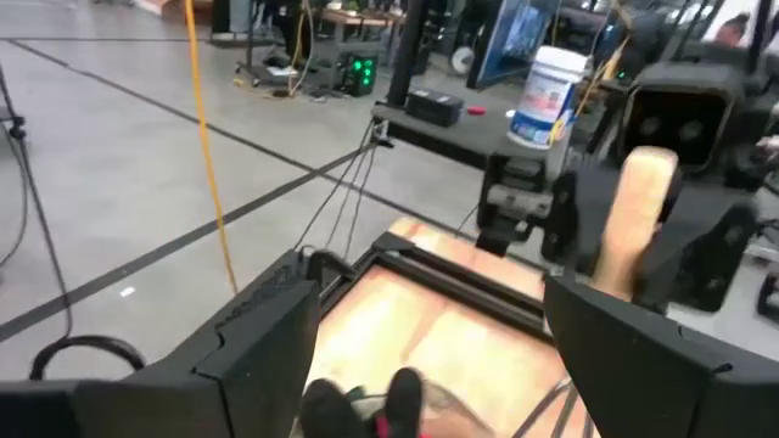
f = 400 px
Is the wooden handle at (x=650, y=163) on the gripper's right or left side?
right
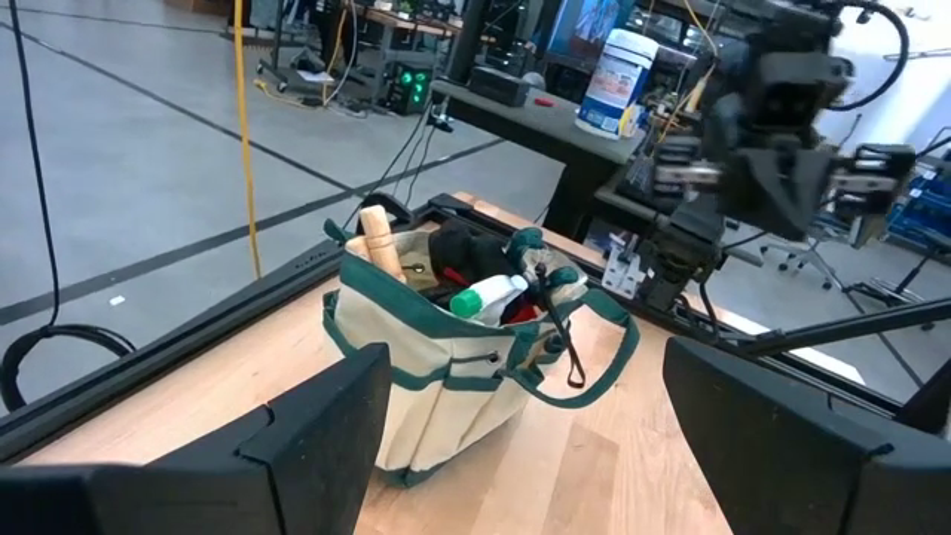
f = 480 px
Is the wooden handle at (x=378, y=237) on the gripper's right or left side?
left
